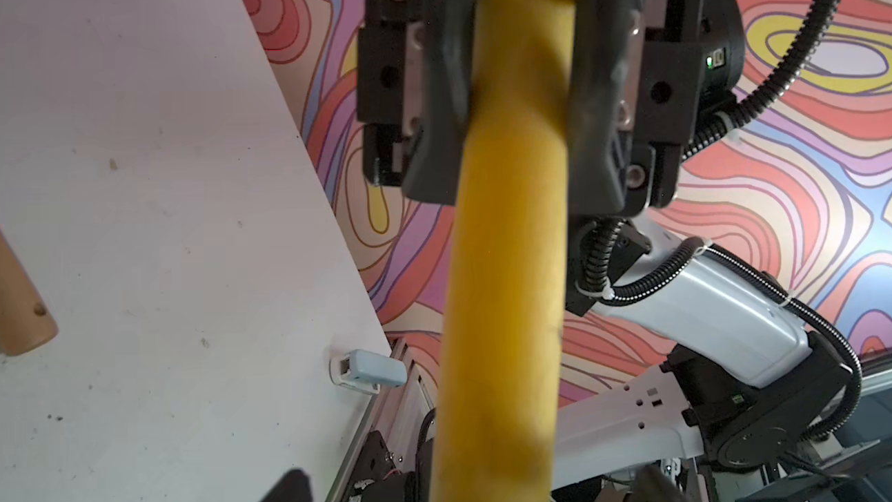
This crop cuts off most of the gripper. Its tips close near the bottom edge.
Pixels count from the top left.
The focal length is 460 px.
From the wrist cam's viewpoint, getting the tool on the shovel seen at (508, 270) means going up.
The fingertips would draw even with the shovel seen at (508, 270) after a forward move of 0.01 m.
